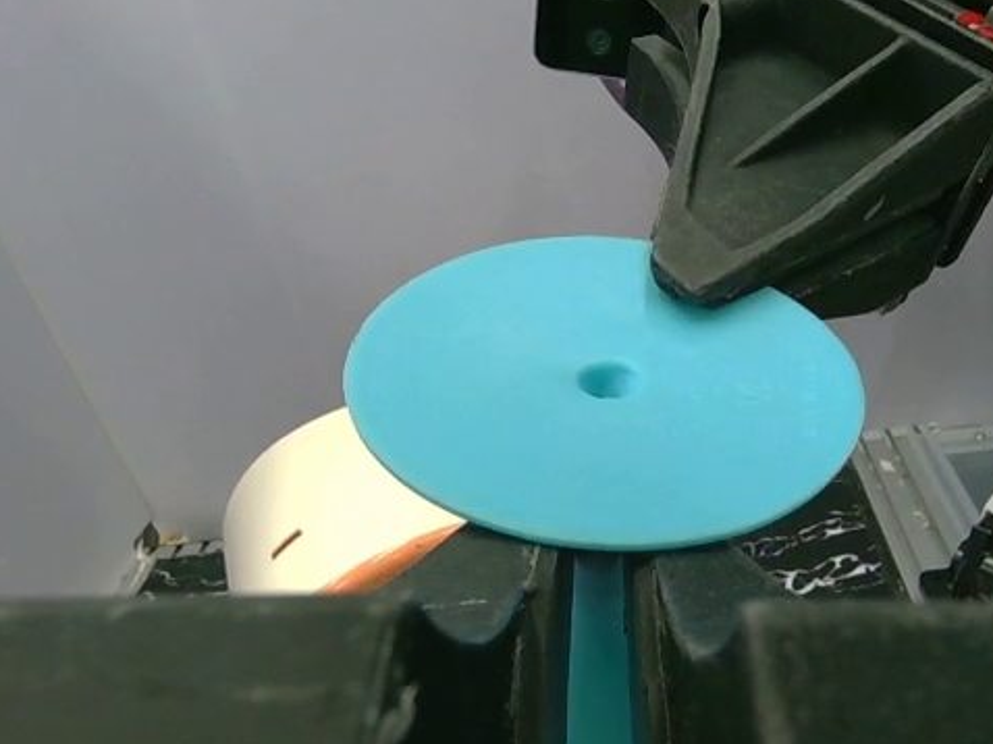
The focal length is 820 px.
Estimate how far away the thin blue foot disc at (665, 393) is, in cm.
10.8
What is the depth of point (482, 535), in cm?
9.9
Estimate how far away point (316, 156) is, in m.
0.65
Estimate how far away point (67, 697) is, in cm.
3.1
